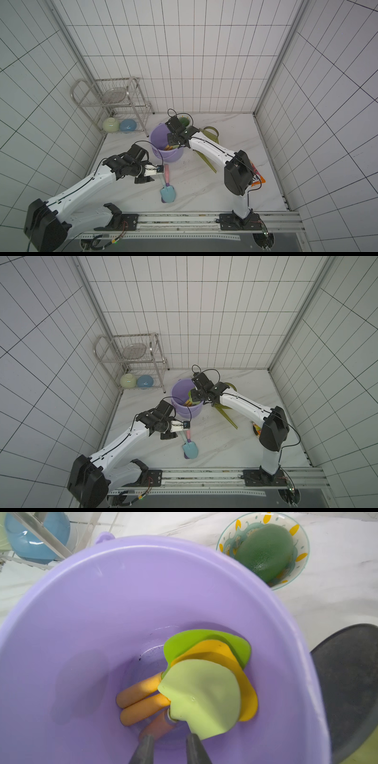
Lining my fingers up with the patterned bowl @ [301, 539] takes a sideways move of 7.1 in to the right.
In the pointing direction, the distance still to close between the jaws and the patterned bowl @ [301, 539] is 7.8 in.
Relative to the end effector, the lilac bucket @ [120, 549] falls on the left.
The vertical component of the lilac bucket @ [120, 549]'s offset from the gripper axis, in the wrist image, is 3.8 in up.
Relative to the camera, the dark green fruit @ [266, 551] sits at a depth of 8.2 in.
